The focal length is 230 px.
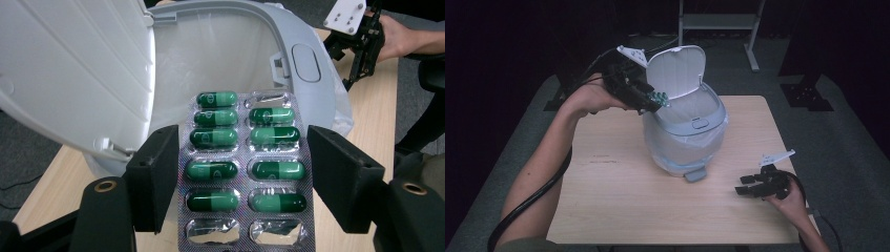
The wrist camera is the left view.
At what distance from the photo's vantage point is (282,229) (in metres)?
0.080

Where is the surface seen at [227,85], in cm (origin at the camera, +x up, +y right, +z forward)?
(5.2, 0.6, 29.2)

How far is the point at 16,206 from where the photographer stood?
1.072 metres

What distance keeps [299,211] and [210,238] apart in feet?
0.109

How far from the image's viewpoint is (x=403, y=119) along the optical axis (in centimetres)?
112.9

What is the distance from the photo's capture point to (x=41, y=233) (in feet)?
0.189

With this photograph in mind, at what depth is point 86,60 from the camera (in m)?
0.137

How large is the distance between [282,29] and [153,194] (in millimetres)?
195

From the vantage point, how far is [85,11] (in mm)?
140

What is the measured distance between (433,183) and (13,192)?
1.577 meters

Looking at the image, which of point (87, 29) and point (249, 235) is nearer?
point (249, 235)

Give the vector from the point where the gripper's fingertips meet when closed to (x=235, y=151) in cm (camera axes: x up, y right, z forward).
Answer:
(-0.3, -0.5, -2.5)

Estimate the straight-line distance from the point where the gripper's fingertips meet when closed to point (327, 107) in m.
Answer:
0.101

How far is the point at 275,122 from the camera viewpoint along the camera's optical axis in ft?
0.311

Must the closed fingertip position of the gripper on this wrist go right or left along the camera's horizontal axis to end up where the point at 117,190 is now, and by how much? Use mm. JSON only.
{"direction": "left", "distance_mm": 39}

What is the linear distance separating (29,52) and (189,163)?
0.085 meters

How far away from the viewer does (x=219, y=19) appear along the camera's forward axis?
0.809 feet

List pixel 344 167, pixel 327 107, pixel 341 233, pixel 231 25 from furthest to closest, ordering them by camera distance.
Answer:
pixel 341 233 > pixel 231 25 > pixel 327 107 > pixel 344 167

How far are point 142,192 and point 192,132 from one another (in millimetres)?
31

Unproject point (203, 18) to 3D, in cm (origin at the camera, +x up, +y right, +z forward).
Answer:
(11.7, -2.1, 24.6)

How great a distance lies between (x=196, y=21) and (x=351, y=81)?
0.282m

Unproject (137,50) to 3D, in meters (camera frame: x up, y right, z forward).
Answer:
(0.069, -0.079, 0.209)

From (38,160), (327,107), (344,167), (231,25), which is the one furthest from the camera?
(38,160)

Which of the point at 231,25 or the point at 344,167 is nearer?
the point at 344,167

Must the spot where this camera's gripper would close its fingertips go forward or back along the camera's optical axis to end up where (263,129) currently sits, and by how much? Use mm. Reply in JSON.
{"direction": "back", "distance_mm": 23}

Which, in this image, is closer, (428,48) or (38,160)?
(428,48)

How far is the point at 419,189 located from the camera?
0.206ft
